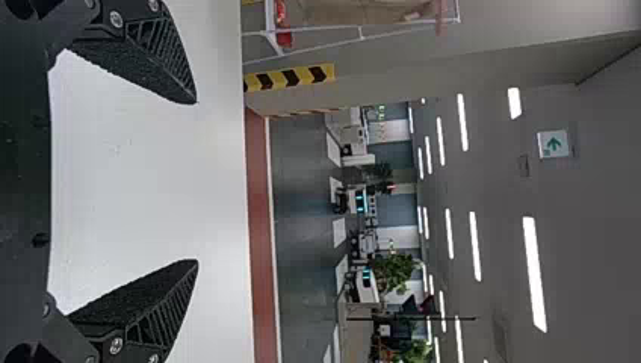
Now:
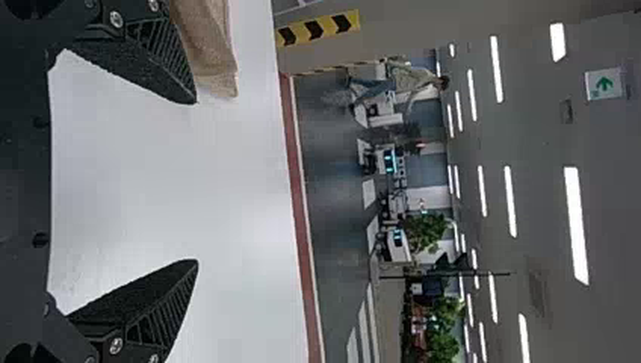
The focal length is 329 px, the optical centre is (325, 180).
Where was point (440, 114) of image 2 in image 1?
[411, 156]
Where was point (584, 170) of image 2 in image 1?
[539, 220]
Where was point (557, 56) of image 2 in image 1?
[514, 114]
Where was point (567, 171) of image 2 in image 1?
[525, 221]
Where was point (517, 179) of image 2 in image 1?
[481, 224]
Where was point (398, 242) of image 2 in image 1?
[366, 283]
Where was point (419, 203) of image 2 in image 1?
[389, 242]
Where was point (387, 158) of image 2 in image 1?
[359, 197]
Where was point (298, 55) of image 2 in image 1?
[274, 99]
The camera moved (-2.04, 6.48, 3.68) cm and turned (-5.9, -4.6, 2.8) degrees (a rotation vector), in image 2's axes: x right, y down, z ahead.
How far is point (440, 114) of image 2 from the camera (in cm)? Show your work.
In image 1: (411, 156)
Lens distortion: small
Without the rotation = (411, 156) rotated by (5.9, 4.6, -2.8) degrees = (439, 115)
Shift in x = 439 - 440 = -1 px, too small to triangulate
Estimated depth ≈ 827.3 cm
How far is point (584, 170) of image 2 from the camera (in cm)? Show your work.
In image 1: (539, 220)
Lens distortion: small
Without the rotation = (539, 220) rotated by (5.9, 4.6, -2.8) degrees = (578, 176)
Shift in x = 578 - 584 = -6 px, too small to triangulate
Estimated depth ≈ 329.3 cm
